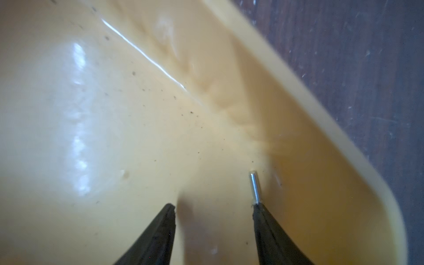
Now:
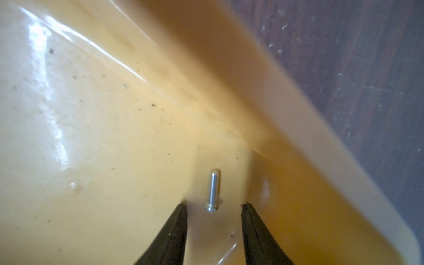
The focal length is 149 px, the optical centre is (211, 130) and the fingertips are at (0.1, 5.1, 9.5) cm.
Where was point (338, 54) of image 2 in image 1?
[345, 93]
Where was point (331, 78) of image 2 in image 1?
[343, 110]
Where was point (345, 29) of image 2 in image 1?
[348, 77]
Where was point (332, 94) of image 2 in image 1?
[346, 122]
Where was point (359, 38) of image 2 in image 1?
[359, 82]
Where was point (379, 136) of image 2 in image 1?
[397, 161]
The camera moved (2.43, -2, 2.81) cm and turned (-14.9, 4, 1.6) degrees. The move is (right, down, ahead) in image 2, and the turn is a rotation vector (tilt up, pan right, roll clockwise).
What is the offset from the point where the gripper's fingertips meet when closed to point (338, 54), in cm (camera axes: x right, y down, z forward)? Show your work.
Match in image 1: (345, 93)
Lens distortion: small
Without the rotation = (345, 93) rotated by (14.9, -4, -1.6) degrees = (338, 48)
Disparity in y = 48 − 54 = -6 px, too small to triangulate
Depth by eye ≈ 9.2 cm
Right of the camera ≈ 7.9 cm
Down from the camera ≈ -4.4 cm
From the fingertips = (right, down, depth) − fingertips = (7.9, -4.4, 9.2) − (0.1, 5.1, 9.5) = (7.8, -9.5, -0.3) cm
Would closing now pinch that exact spot? no
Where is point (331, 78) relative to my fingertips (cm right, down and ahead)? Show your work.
Match in image 1: (343, 110)
Lens distortion: small, but non-square pixels can throw off triangulation
Depth by eye ≈ 9.6 cm
Right of the camera ≈ 7.7 cm
Down from the camera ≈ -3.1 cm
From the fingertips = (right, down, depth) − fingertips = (7.7, -3.1, 9.6) − (0.1, 5.1, 9.5) = (7.6, -8.2, 0.1) cm
Would closing now pinch that exact spot? no
